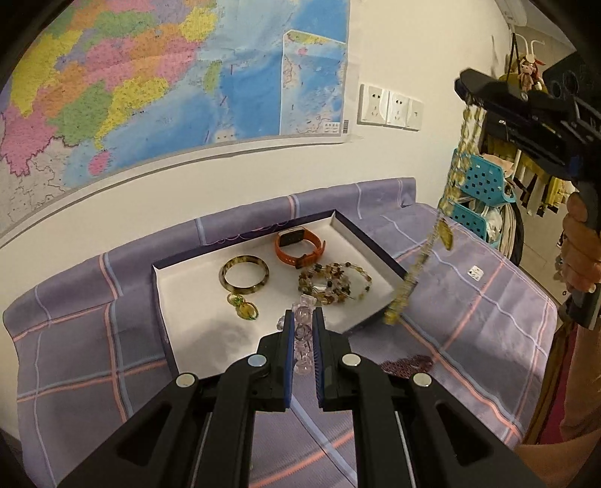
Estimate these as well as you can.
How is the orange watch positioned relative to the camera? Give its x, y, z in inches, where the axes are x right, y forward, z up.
-0.5, 13.4, 1.3
